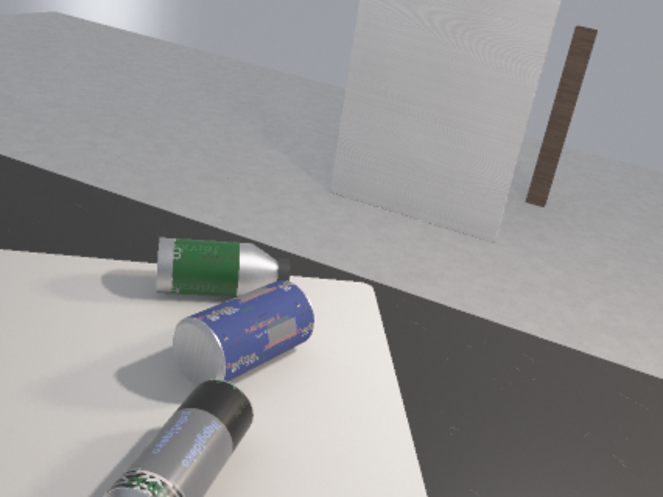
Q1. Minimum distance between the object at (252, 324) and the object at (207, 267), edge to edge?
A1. Around 39 mm

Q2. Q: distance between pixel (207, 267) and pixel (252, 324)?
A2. Around 136 mm

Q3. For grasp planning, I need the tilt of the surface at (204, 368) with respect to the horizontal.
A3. Around 90 deg

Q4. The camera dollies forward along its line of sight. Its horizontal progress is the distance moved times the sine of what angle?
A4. Around 65 deg

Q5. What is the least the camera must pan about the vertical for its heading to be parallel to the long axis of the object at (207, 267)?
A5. Around 77 deg

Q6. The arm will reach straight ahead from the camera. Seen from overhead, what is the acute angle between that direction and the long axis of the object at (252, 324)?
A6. Around 36 deg

